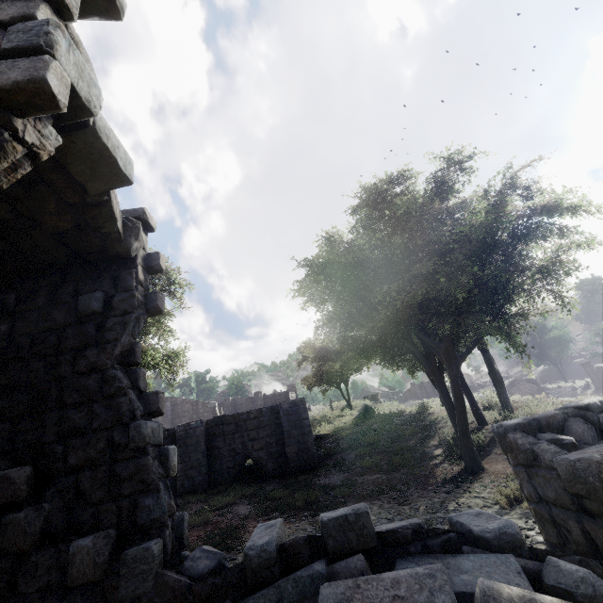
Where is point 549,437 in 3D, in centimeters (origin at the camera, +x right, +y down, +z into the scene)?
(326, 179, 396)

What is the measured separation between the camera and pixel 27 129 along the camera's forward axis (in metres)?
2.01

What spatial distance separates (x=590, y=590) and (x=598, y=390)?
53830 mm

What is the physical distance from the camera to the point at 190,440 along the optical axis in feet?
46.2

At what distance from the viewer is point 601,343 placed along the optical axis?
157 feet

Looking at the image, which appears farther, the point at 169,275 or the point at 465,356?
the point at 169,275

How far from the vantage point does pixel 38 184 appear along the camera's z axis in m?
3.67

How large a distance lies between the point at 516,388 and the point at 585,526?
56158 mm

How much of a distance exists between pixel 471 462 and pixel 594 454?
699 centimetres

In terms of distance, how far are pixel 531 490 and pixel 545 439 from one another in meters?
0.69

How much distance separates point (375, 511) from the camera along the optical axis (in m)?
7.89

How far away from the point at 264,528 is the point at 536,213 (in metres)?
7.07

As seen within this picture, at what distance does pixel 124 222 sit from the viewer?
15.9 feet

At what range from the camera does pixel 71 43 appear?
7.12 ft

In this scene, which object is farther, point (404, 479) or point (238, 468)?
point (238, 468)

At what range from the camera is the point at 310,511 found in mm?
8578

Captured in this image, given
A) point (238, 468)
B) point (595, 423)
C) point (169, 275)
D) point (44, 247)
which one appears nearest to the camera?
point (595, 423)

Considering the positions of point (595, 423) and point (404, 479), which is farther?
point (404, 479)

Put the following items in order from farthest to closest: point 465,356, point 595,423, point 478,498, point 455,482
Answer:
point 465,356 > point 455,482 > point 478,498 > point 595,423

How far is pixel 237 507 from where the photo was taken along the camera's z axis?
1008cm

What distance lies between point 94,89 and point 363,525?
15.4 ft

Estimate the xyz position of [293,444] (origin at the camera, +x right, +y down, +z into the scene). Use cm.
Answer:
(-37, 660, 1395)

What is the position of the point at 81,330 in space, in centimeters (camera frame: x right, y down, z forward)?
(-339, 44, 464)
